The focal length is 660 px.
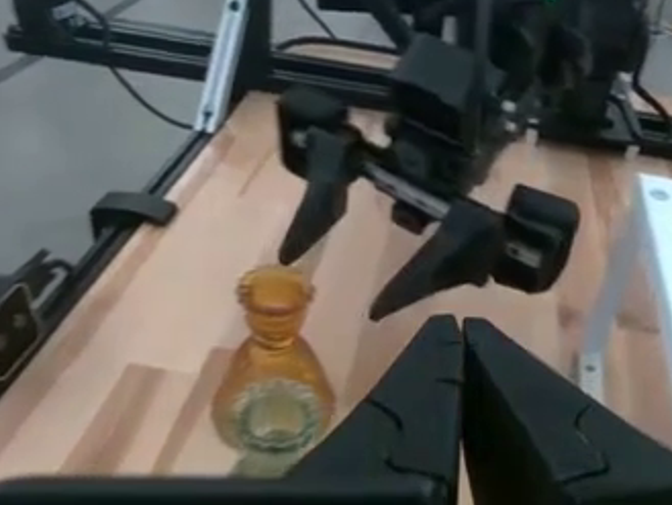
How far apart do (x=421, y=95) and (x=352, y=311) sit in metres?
0.172

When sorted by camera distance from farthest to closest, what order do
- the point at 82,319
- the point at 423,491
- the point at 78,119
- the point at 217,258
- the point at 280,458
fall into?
1. the point at 78,119
2. the point at 217,258
3. the point at 82,319
4. the point at 280,458
5. the point at 423,491

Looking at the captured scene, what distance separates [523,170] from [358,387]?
1.095 ft

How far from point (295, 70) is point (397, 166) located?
43.4 cm

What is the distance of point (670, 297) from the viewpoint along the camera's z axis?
27.9 centimetres

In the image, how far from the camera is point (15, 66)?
9.244 feet

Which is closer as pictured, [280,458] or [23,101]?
[280,458]

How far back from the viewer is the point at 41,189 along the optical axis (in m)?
2.146

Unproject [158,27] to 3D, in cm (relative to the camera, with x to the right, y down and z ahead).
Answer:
(-21.5, -27.5, 82.1)

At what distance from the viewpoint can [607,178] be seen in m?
0.639

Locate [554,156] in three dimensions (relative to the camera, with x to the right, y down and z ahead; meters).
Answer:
(0.229, -0.100, 0.670)

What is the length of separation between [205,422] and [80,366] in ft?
0.289

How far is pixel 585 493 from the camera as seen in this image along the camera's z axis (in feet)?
0.175

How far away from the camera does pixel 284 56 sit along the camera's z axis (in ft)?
2.551

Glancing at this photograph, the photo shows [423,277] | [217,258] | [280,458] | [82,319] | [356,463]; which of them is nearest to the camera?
[356,463]

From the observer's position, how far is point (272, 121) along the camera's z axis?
69.2cm

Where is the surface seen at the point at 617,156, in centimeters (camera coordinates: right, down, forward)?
(30.1, -10.2, 67.6)

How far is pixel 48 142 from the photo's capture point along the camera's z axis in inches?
92.89

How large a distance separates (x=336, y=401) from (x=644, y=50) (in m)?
0.481

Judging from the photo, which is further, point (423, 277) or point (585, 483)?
point (423, 277)

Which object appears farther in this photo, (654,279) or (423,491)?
(654,279)

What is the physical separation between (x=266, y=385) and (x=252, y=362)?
6.8 centimetres

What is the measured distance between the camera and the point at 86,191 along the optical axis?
2140 millimetres
